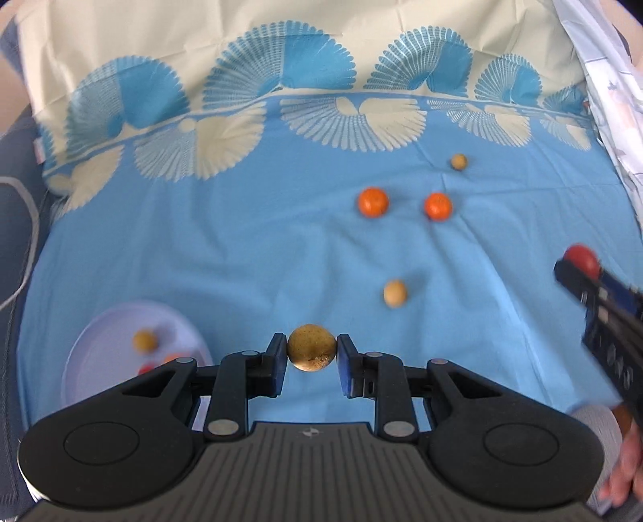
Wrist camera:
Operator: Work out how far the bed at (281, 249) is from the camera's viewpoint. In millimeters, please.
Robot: Depth: 351 millimeters.
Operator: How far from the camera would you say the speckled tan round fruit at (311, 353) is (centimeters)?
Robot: About 13.0 centimeters from the camera.
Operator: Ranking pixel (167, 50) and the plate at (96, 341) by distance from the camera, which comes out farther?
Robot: That would be pixel (167, 50).
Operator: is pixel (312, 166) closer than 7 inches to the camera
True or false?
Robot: false
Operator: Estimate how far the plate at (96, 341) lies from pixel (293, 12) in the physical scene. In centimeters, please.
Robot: 56.5 centimeters or so.
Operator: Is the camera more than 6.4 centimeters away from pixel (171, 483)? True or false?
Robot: false
